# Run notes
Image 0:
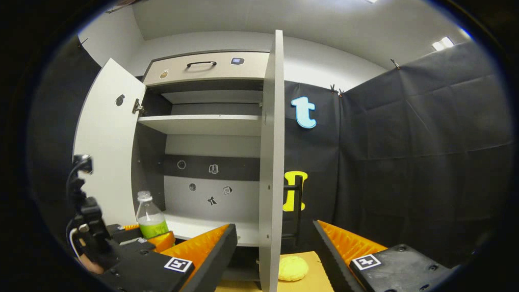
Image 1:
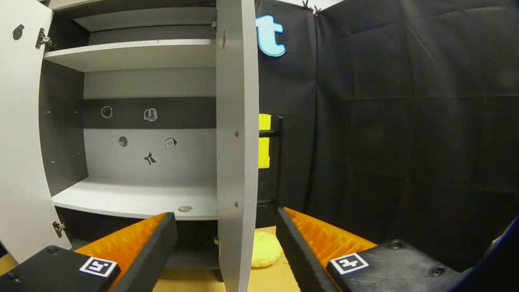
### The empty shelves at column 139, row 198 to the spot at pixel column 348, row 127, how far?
97 cm

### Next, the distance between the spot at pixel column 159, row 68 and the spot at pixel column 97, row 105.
28 cm

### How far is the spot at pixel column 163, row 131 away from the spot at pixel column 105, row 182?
30 cm

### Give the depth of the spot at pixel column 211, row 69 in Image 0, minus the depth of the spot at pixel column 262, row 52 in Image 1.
-54 cm

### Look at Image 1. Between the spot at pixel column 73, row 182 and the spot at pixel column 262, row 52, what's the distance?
108 cm

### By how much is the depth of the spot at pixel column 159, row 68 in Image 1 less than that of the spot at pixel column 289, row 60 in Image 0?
91 cm

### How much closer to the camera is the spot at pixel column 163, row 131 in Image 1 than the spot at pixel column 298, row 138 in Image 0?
41 cm

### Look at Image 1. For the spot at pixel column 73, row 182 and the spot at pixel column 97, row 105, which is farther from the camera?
The spot at pixel column 97, row 105

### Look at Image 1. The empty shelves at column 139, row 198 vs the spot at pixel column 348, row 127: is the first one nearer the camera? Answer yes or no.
Yes

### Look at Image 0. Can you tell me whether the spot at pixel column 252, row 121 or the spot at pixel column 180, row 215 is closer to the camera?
The spot at pixel column 252, row 121

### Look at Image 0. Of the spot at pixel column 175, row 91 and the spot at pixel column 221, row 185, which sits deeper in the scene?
The spot at pixel column 221, row 185

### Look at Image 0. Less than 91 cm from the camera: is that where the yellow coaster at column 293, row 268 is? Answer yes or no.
Yes

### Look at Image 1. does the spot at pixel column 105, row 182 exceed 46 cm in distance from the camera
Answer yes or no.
Yes

